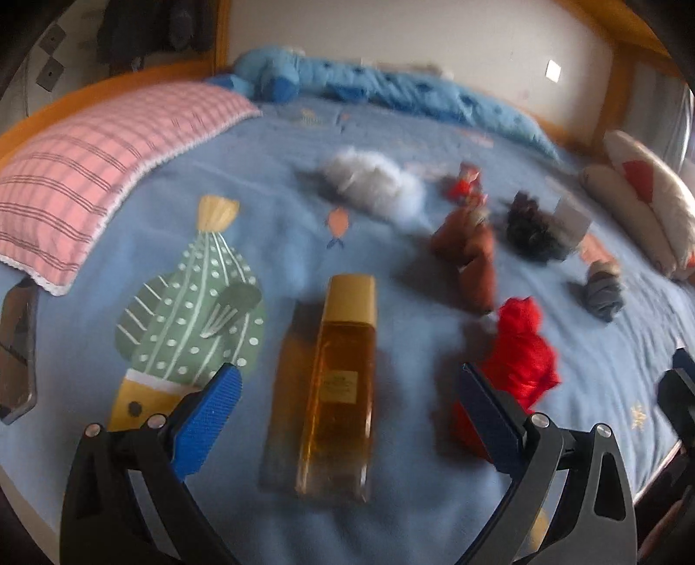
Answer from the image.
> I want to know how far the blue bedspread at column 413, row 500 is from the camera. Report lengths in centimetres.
approximately 9.2 cm
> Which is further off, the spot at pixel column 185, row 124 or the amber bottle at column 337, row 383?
the spot at pixel column 185, row 124
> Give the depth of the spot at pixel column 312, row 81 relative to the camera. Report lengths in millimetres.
approximately 738 mm
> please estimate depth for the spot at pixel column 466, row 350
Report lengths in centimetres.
approximately 15.2 cm
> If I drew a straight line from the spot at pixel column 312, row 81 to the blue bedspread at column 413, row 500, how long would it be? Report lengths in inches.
approximately 42.4 in
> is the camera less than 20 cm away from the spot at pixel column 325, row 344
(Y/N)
Y
